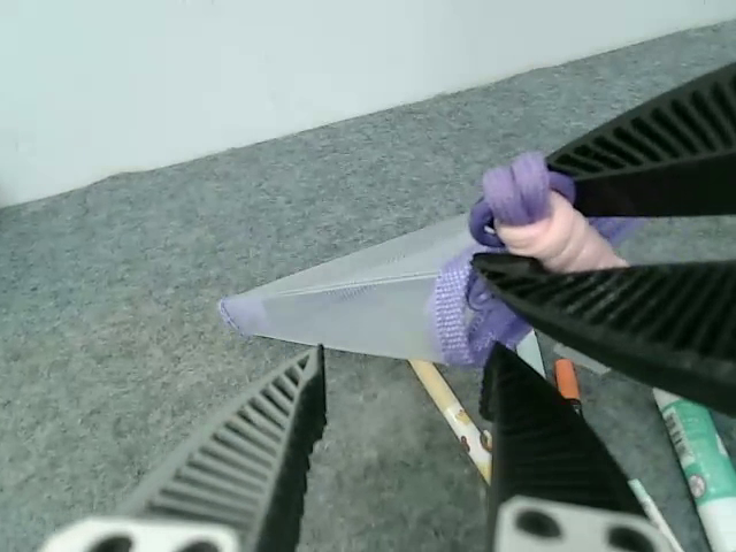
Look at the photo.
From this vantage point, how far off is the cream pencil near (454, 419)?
The depth is 0.275 m.
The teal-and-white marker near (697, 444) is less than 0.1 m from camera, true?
No.
